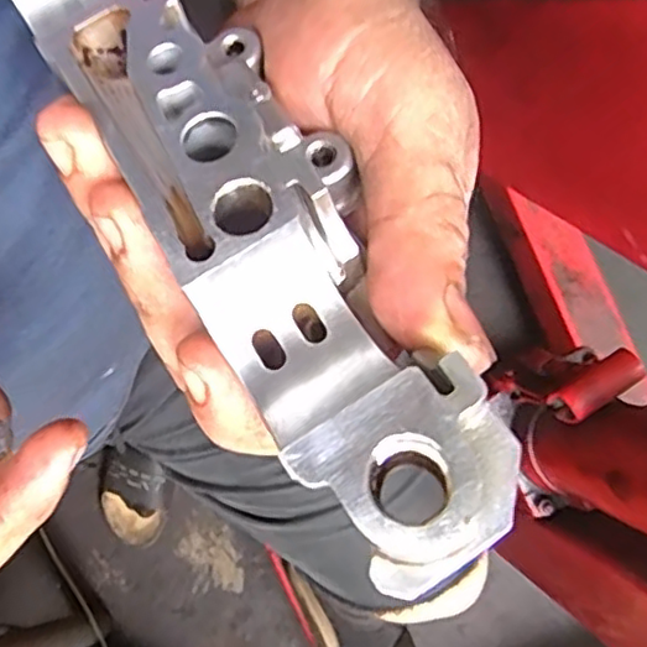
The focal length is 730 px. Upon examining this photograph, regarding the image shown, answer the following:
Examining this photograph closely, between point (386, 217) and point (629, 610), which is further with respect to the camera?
point (629, 610)

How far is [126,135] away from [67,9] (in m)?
0.067

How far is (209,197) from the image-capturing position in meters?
0.136

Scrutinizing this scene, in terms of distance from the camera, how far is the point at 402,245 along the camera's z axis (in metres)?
0.138

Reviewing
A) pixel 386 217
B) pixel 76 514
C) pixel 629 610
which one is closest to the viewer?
pixel 386 217

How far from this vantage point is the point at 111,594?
3.898 feet

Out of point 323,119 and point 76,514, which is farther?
point 76,514

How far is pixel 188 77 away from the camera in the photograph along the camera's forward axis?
0.482ft

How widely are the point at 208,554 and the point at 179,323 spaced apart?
3.730 ft

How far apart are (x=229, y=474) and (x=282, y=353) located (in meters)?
0.348

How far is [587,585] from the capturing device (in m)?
0.653

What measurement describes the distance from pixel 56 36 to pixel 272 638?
3.766 ft

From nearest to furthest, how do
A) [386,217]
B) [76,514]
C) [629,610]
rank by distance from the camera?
[386,217]
[629,610]
[76,514]

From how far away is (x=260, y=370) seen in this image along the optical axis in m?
0.140

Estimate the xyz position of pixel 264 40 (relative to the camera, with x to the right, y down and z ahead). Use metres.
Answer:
(-0.014, -0.066, 0.165)

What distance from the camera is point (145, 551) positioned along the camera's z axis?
1206mm

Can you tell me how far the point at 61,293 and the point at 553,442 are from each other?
1.455ft

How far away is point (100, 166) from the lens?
14.6 centimetres

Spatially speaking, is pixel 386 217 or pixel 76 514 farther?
pixel 76 514

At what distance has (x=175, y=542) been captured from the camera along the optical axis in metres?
1.227

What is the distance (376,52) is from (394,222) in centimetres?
3.6

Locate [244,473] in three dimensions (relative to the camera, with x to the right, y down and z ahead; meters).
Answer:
(-0.050, 0.090, 0.462)

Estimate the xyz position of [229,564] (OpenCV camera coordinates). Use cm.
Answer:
(-15.4, 37.9, 121.3)
